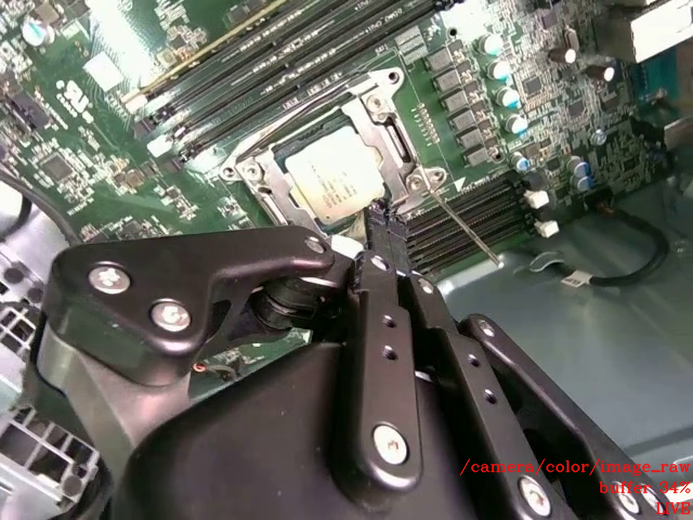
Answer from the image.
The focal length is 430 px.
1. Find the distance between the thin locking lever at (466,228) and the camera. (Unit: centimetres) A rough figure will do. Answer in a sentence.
The depth of the thin locking lever at (466,228) is 24 centimeters.
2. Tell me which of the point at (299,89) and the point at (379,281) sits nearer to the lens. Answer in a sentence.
Checking the point at (299,89) against the point at (379,281), the one with less depth is the point at (379,281).
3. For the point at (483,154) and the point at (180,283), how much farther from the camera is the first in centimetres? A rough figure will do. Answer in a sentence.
The offset in depth of the point at (483,154) relative to the point at (180,283) is 14 centimeters.
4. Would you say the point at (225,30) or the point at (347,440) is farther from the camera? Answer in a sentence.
Between the point at (347,440) and the point at (225,30), the one that lies farther from the camera is the point at (225,30).
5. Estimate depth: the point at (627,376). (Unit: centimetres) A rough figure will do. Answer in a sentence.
The z-distance from the camera to the point at (627,376) is 17 centimeters.
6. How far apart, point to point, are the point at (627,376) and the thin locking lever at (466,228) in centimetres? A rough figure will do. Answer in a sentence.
As the crow flies, the point at (627,376) to the thin locking lever at (466,228) is 11 centimeters.
